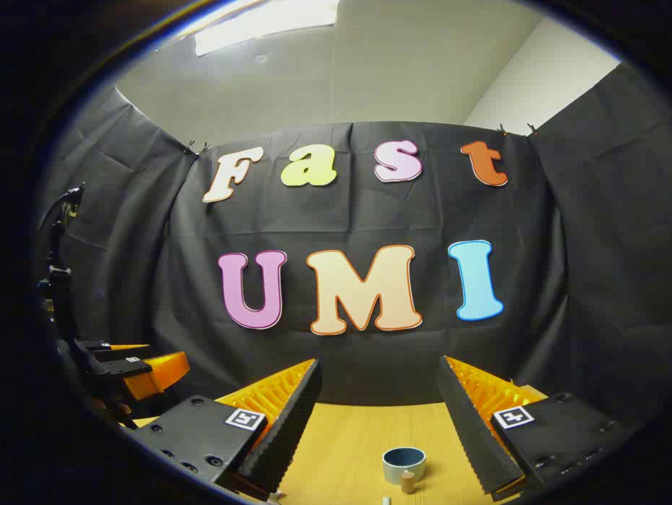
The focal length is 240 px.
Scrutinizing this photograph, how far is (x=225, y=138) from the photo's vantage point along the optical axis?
7.285 ft

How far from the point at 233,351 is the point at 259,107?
245.6 centimetres

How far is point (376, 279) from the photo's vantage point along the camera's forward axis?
0.720 m

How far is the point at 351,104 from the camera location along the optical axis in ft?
6.555

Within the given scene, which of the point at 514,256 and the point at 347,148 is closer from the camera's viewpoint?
the point at 514,256

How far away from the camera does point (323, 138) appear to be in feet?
3.071

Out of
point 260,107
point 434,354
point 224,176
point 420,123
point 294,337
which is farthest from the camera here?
point 260,107

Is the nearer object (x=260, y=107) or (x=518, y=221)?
(x=518, y=221)

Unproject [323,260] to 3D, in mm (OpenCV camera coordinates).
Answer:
(-44, 31, 776)

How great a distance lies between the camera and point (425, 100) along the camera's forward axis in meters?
1.920

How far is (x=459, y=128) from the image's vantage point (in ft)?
3.182

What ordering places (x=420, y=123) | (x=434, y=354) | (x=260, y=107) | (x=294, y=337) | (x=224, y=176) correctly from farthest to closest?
(x=260, y=107), (x=420, y=123), (x=224, y=176), (x=294, y=337), (x=434, y=354)

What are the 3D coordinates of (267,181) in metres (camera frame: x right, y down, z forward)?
(-0.282, -0.315, 0.856)

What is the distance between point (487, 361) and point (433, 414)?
0.267 m

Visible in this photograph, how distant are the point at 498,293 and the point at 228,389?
109.4 cm

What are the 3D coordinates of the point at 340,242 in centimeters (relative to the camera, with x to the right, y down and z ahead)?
(1.4, -4.1, 79.7)

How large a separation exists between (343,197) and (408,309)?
1.699 ft

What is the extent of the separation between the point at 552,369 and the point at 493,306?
1.382 ft

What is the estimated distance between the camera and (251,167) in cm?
85.7

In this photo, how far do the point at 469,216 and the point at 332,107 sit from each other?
2.134m

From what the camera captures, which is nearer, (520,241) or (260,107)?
(520,241)

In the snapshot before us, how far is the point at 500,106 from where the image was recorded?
129.9 centimetres

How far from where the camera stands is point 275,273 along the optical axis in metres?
0.778
